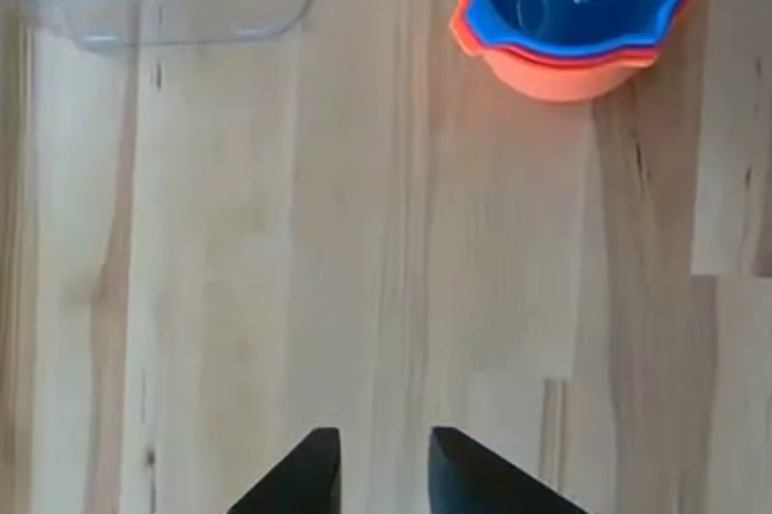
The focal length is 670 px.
Please say distance from gripper finger tip until the blue bowl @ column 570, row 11.
Answer: Around 20.4 cm to the blue bowl.
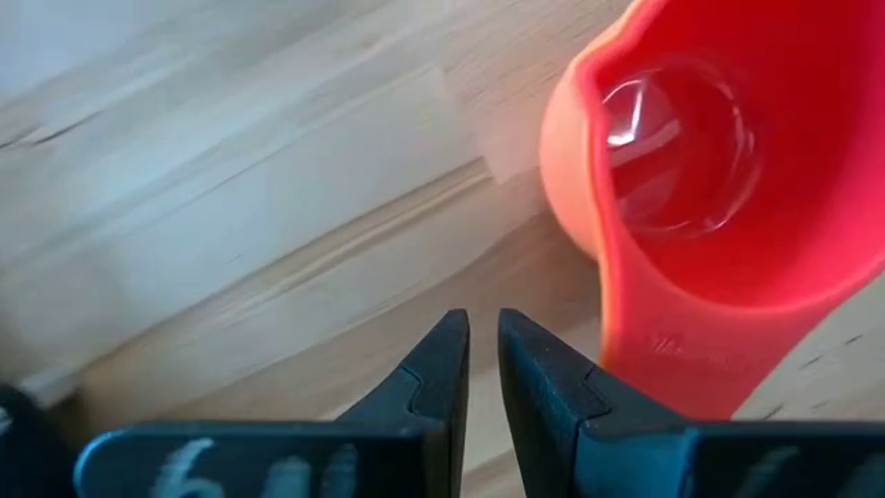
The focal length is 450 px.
Please say distance from gripper finger tip until the red measuring cup.
Answer: Around 9.9 cm to the red measuring cup.
